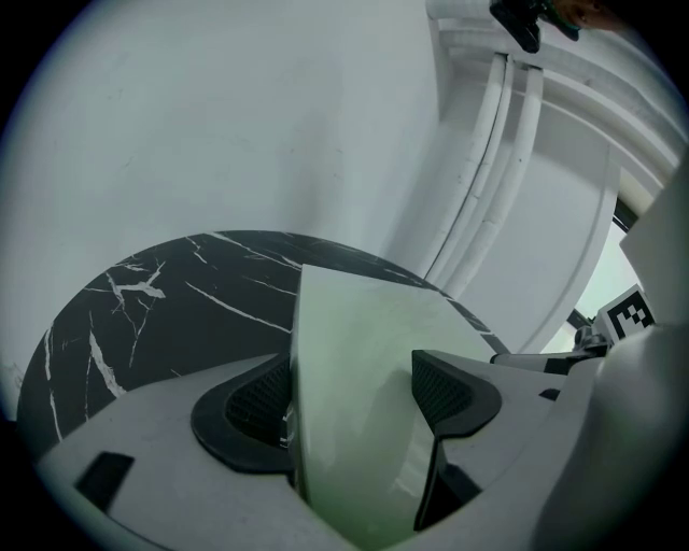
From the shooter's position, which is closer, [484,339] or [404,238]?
[484,339]

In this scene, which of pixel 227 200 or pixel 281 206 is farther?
pixel 281 206

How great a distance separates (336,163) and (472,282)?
71.4cm

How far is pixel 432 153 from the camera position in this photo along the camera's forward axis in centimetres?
73.5

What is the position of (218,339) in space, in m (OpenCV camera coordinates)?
(-0.123, 0.062, 0.126)

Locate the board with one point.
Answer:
(354,354)

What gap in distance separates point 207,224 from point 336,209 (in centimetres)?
39.9

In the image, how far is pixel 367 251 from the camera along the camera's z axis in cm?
84.1

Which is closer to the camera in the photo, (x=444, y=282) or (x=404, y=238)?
(x=444, y=282)

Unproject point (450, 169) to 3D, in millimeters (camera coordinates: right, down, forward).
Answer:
(563, -572, 698)

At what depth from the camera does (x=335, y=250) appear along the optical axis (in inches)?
18.03

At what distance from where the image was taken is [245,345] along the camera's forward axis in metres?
0.134

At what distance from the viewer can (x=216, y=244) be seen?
0.868 ft

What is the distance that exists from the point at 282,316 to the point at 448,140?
3.754 ft

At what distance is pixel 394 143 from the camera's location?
1.823 feet

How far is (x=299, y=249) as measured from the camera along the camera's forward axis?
37.7cm

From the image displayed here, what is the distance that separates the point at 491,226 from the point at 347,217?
58.0 cm

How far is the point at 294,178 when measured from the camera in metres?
0.387
